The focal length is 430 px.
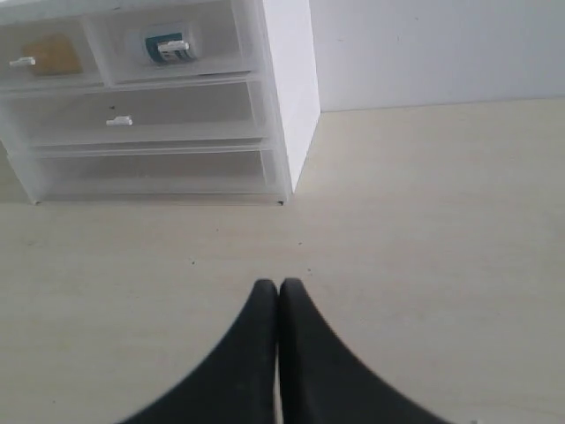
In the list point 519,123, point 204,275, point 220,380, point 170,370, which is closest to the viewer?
point 220,380

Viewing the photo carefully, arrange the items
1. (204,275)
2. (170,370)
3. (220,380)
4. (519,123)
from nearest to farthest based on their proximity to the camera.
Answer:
(220,380) < (170,370) < (204,275) < (519,123)

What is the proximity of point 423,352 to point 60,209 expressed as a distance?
0.471m

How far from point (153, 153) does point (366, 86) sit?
1.083ft

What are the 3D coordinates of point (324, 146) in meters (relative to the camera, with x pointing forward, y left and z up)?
(0.596, -0.059, 0.066)

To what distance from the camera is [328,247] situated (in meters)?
0.416

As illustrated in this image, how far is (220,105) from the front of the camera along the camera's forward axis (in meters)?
0.457

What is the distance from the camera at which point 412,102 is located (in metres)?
0.646

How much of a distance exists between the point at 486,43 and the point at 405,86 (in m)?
0.114

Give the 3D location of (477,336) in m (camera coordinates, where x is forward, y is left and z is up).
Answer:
(0.310, -0.138, -0.100)

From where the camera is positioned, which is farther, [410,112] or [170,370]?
[410,112]

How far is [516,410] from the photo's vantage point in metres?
0.262

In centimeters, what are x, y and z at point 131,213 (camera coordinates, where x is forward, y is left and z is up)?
(52.8, 18.2, -2.3)

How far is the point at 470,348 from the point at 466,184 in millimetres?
213

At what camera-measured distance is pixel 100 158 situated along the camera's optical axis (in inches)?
21.01

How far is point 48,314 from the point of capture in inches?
15.78

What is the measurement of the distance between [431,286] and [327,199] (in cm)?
16.5

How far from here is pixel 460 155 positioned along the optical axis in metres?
0.520

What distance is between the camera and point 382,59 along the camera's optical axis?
62.0cm

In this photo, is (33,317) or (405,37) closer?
(33,317)

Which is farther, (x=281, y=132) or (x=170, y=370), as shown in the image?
(x=281, y=132)

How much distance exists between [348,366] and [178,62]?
0.414m

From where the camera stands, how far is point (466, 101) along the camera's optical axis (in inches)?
24.62
